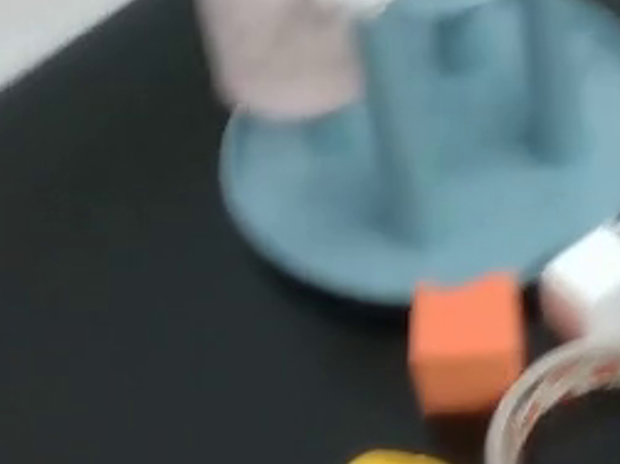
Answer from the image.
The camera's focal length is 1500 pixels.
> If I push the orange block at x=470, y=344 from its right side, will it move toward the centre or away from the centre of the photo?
toward the centre
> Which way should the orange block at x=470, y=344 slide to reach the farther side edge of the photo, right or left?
left
